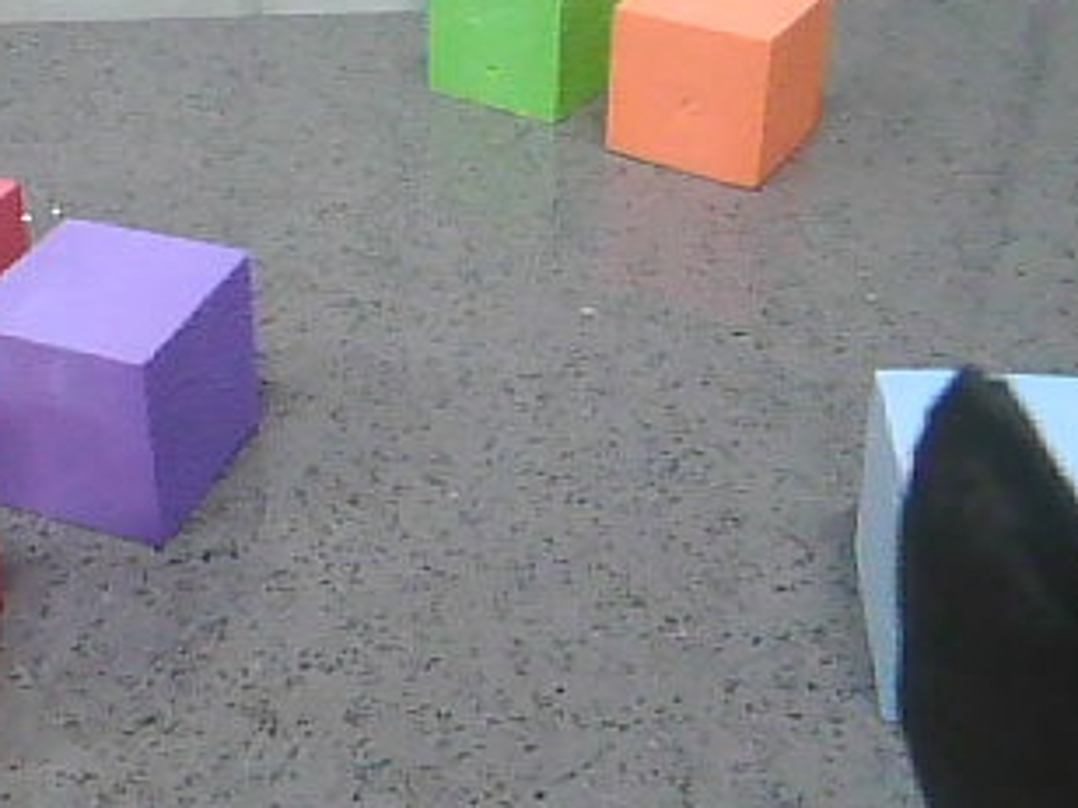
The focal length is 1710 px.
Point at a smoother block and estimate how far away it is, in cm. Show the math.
Position in the image: (719, 47)
Edge pixels: (612, 57), (820, 89)
Size in pixels = sqrt((820 - 612)**2 + (89 - 57)**2) = 210 px
Physical size ~ 8.1 cm
Distance from the camera = focal length * physical size / size in pixels = 1710 * 8.1 / 210 = 66.0 cm
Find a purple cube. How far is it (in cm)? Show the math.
Position in the image: (110, 390)
Edge pixels: (77, 522), (130, 230)
Size in pixels = sqrt((130 - 77)**2 + (522 - 230)**2) = 297 px
Physical size ~ 8.2 cm
Distance from the camera = focal length * physical size / size in pixels = 1710 * 8.2 / 297 = 47.2 cm
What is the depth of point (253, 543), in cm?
46.4
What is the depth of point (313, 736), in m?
0.40
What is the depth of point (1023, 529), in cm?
9.3
